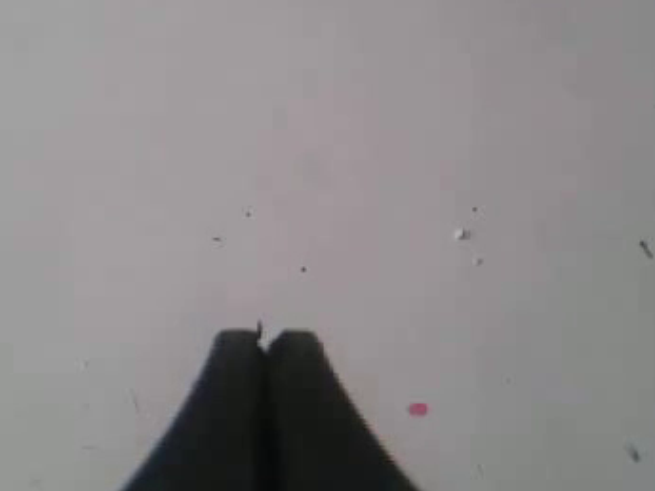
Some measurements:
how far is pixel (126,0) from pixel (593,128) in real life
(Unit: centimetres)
Somewhere around 24.3 centimetres.

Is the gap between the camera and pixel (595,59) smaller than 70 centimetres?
Yep

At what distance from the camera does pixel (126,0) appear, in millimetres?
It's 474 millimetres away.

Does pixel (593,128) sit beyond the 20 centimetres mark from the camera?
Yep

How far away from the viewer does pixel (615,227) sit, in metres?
Close to 0.346 metres.

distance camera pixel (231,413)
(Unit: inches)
Approximately 3.7 inches.

